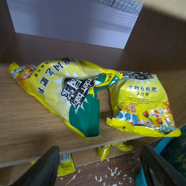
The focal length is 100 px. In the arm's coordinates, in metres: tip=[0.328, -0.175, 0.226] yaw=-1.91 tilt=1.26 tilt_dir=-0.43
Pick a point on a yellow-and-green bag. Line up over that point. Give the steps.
Yellow-and-green bag: at (71, 90)
Where the gripper would land: (72, 181)
Offset right in the picture: about -0.036 m
Offset up in the picture: about 0.059 m
Picture right, in the arm's axes = (cos(yaw), sin(yaw)) = (cos(-1.91), sin(-1.91)) = (-0.333, -0.943)
Picture up, in the arm's axes = (-sin(yaw), cos(yaw)) = (0.943, -0.333)
Move = offset right * picture right + offset up * picture up = -0.036 * (-0.333, -0.943) + 0.059 * (0.943, -0.333) = (0.068, 0.014) m
Goal = tip + move = (0.328, -0.175) + (0.068, 0.014) = (0.396, -0.161) m
Length of the move = sqrt(0.068^2 + 0.014^2) = 0.069 m
Lined up already (within 0.02 m)? 0.069 >= 0.02, so no
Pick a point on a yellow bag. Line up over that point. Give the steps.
Yellow bag: at (139, 103)
Where the gripper would land: (72, 181)
Offset right in the picture: about 0.065 m
Offset up in the picture: about 0.066 m
Picture right, in the arm's axes = (cos(yaw), sin(yaw)) = (cos(-1.91), sin(-1.91)) = (-0.333, -0.943)
Picture up, in the arm's axes = (-sin(yaw), cos(yaw)) = (0.943, -0.333)
Move = offset right * picture right + offset up * picture up = 0.065 * (-0.333, -0.943) + 0.066 * (0.943, -0.333) = (0.041, -0.083) m
Goal = tip + move = (0.328, -0.175) + (0.041, -0.083) = (0.369, -0.258) m
Length of the move = sqrt(0.041^2 + (-0.083)^2) = 0.093 m
Lined up already (within 0.02 m)? 0.093 >= 0.02, so no
